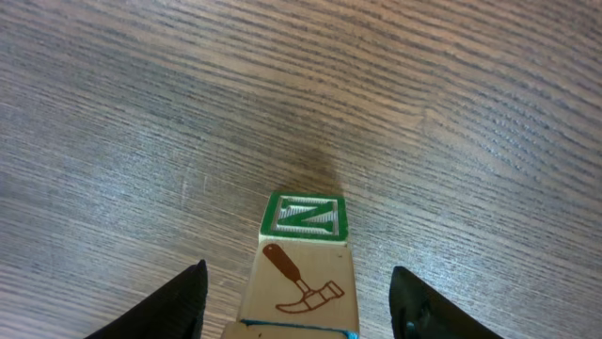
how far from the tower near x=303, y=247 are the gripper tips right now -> Around 0.012 m
